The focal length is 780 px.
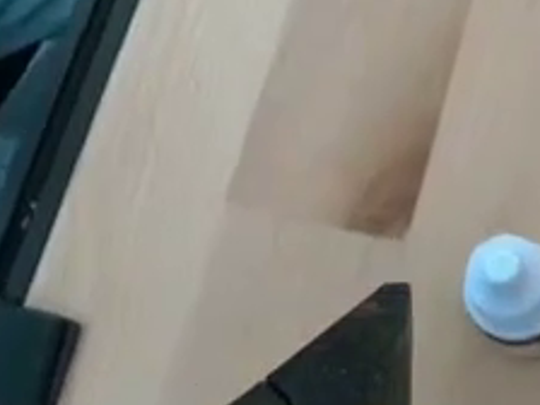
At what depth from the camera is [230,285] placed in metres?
0.19

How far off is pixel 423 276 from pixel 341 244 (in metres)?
0.02

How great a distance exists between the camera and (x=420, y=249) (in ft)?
0.56

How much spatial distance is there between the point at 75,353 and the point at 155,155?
5.1 cm

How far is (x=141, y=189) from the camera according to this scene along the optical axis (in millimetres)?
205

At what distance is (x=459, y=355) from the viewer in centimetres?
16.3

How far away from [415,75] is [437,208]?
34 millimetres

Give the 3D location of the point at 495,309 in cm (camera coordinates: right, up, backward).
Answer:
(3.8, -1.8, -12.6)

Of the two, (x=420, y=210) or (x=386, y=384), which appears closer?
(x=386, y=384)

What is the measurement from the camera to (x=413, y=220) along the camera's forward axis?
0.17 m

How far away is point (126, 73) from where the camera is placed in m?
0.22

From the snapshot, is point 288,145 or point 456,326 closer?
point 456,326

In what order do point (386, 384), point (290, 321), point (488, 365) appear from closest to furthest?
point (386, 384), point (488, 365), point (290, 321)

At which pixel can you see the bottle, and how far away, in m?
[509,290], 0.121 m

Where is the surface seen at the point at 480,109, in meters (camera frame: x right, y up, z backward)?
(0.049, 0.022, -0.175)

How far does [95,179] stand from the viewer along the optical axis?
0.21m

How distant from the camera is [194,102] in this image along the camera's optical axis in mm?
206
